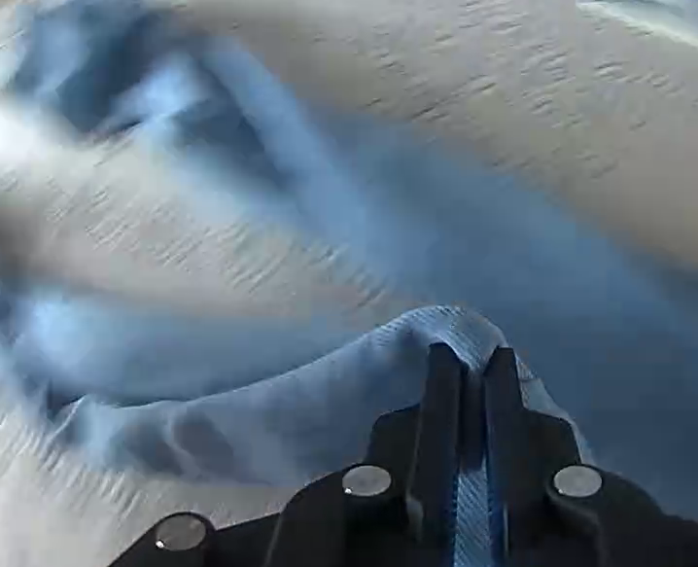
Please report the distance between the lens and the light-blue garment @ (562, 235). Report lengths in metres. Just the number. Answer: 0.211
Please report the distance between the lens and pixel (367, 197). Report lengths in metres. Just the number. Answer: 0.247
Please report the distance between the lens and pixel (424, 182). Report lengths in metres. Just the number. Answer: 0.246
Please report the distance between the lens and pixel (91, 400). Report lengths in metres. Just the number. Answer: 0.217
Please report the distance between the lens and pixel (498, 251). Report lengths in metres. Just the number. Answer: 0.218
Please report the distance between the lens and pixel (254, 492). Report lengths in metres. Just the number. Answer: 0.205
